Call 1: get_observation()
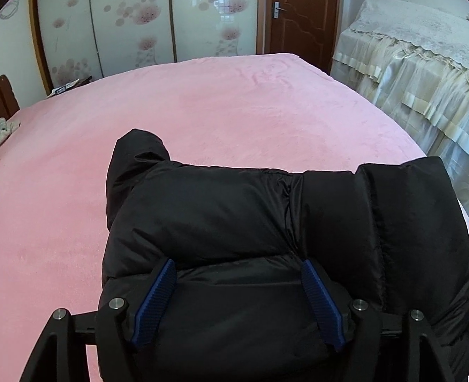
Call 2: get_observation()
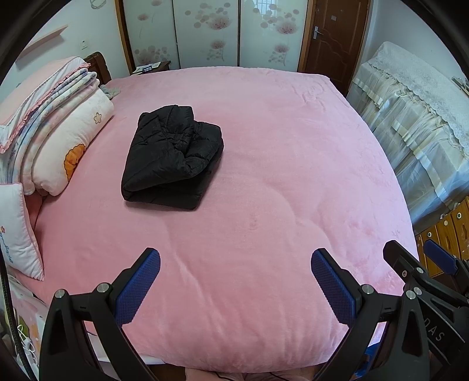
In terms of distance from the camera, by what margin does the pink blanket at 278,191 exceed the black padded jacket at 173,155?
approximately 0.101m
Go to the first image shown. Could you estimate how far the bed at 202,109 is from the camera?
approximately 0.502m
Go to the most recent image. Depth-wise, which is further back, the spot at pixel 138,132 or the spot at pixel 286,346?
the spot at pixel 138,132
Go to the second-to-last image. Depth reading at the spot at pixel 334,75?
approximately 1.384m
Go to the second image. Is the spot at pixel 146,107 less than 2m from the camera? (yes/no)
yes
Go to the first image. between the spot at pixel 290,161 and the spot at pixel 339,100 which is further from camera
the spot at pixel 339,100
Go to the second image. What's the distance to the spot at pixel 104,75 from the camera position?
approximately 1.159m
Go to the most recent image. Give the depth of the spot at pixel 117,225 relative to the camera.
approximately 0.455m
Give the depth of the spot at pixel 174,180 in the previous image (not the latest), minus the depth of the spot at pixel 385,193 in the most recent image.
-0.418m
